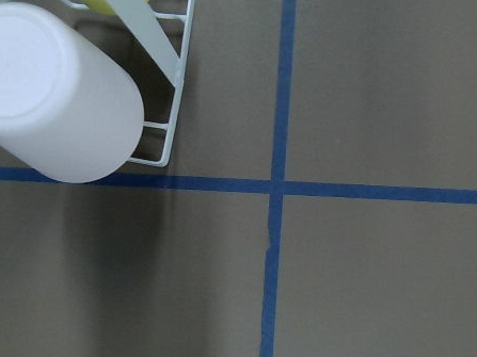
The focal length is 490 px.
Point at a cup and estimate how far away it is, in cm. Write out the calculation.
Position in the image: (28, 79)
Edges: (3, 146), (84, 38)
Apparent size = √((84 − 3)² + (146 − 38)²) = 135 px
Actual size ≈ 5.8 cm
Depth = focal length × actual size / apparent size = 490 × 5.8 / 135 = 21.1 cm
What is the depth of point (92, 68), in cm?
21.6
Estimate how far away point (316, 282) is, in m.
0.35
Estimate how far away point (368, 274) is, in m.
0.35
